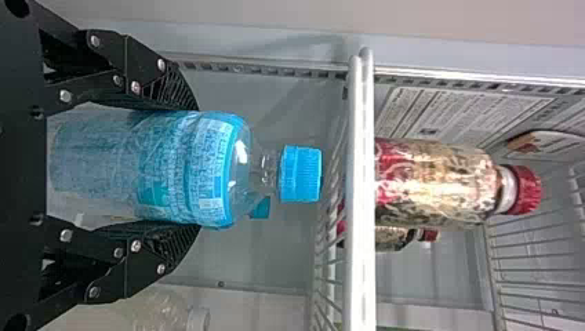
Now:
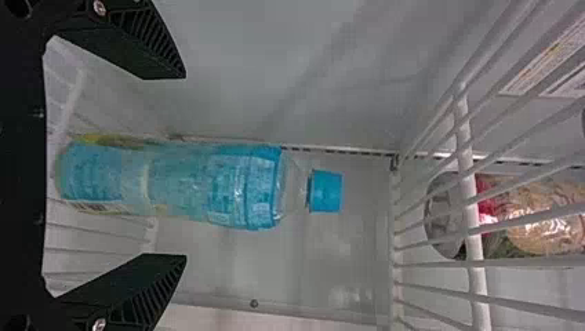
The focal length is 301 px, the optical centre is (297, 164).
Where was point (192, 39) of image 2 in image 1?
hidden
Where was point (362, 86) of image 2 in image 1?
[286, 139]
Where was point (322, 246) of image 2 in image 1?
[271, 242]
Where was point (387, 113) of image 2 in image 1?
hidden
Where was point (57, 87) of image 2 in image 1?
hidden
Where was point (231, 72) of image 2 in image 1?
hidden
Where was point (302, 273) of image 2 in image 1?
[257, 261]
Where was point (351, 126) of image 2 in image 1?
hidden
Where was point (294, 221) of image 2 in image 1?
[252, 224]
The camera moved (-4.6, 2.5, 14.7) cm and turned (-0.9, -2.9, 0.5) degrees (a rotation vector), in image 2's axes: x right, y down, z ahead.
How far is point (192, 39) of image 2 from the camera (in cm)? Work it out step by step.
Same point in image 1: hidden, so can't triangulate
Depth ≈ 20.2 cm
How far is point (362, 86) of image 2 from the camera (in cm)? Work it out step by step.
Same point in image 1: (286, 139)
Lens distortion: small
With the camera's turn undone = (286, 139) rotated by (0.9, 2.9, -0.5) degrees = (301, 134)
Parallax in x = 301 − 362 = -61 px
Pixels from centre = 301 − 297 = 4 px
Depth = (focal length × move right − pixels from centre × move ahead) ÷ parallax = (301 × (-4.6) − 4 × 14.7) ÷ (-61) = (-1384.6 − 58.8) ÷ (-61) = -1443.4 ÷ (-61) = 23.7 cm
